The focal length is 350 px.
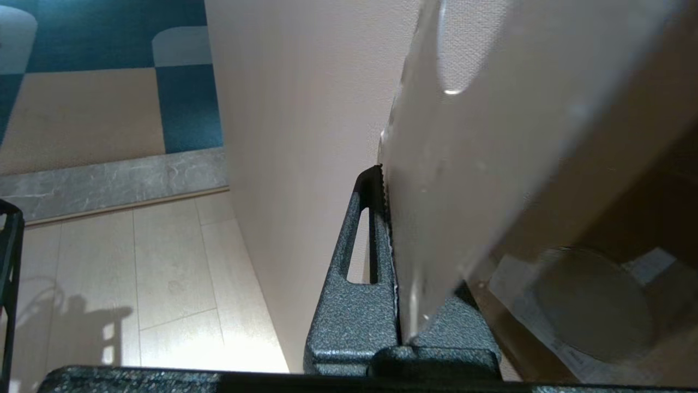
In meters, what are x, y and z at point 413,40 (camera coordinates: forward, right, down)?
(0.163, 0.029, -0.072)

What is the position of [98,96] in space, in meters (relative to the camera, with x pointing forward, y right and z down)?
(1.636, -1.169, -0.464)

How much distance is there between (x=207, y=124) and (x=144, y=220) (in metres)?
0.56

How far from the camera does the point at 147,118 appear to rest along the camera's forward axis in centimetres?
156.6

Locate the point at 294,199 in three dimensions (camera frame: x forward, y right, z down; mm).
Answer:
(445, -70, 4)

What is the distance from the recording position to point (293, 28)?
0.31 metres

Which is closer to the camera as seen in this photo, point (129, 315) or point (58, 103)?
point (129, 315)

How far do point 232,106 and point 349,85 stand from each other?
595 millimetres

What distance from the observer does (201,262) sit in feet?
3.65

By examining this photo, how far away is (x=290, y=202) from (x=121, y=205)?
3.364 ft

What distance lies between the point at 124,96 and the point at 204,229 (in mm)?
946

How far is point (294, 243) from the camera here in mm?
501

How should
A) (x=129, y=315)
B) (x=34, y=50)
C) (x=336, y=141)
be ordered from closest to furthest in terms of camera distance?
(x=336, y=141)
(x=129, y=315)
(x=34, y=50)

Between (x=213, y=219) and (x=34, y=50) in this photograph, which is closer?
(x=213, y=219)

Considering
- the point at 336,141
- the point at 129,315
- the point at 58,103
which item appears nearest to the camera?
the point at 336,141

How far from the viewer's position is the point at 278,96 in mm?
410

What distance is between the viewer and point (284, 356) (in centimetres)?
92.5

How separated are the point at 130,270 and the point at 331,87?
1078 millimetres

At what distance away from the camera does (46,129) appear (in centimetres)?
144.9

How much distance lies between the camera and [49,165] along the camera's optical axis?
4.330 feet

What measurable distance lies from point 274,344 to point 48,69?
1.83m

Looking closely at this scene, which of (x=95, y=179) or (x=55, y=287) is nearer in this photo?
(x=55, y=287)

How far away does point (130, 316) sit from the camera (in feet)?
3.21
